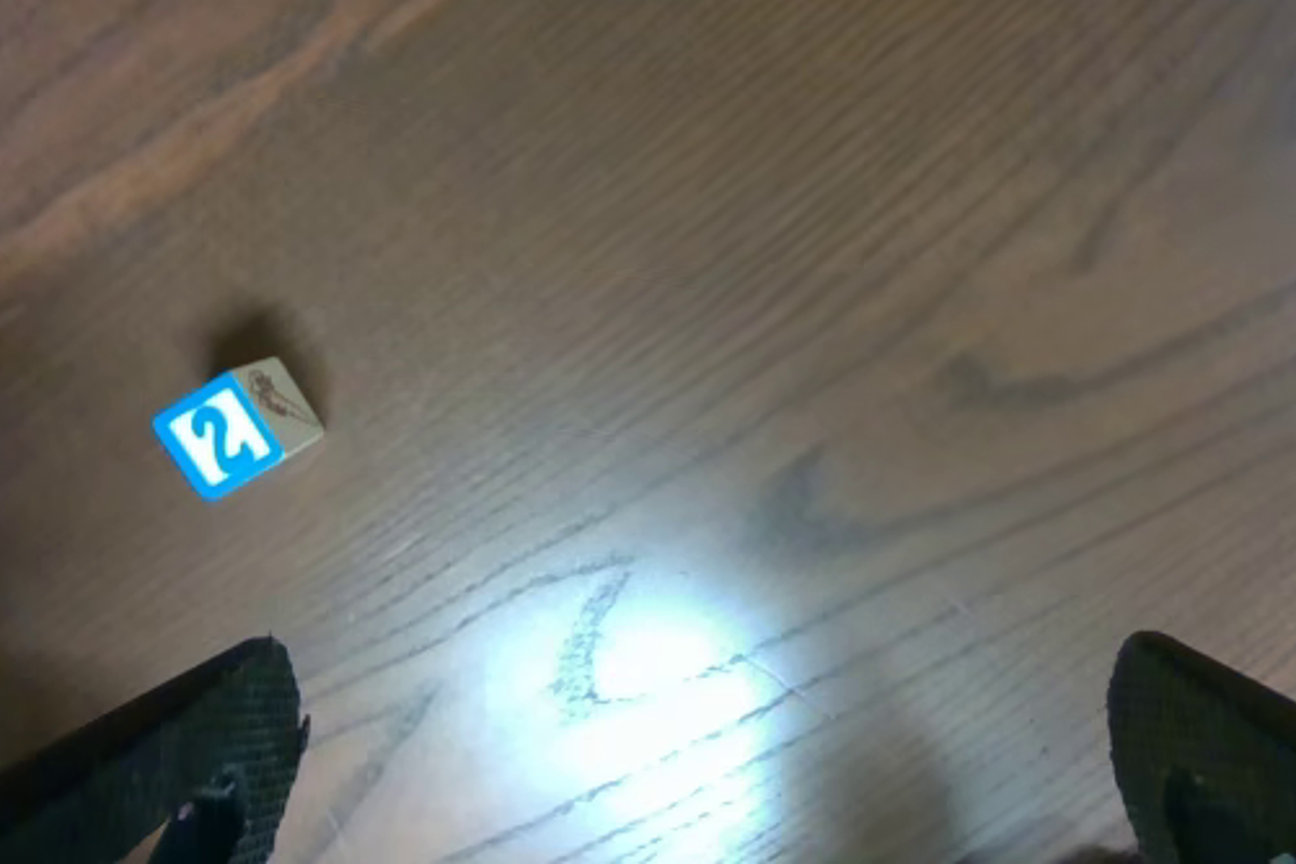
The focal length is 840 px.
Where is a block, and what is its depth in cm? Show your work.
Pixel: (241, 425)
Edges: (210, 384), (266, 471)
Size in pixels = sqrt((266 - 210)^2 + (471 - 384)^2) = 103 px
True size ≈ 3.0 cm
Depth = focal length * true size / size in pixels = 840 * 3.0 / 103 = 24.5 cm
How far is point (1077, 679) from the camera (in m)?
0.295
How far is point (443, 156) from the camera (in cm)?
25.9
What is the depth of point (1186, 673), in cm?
8.2
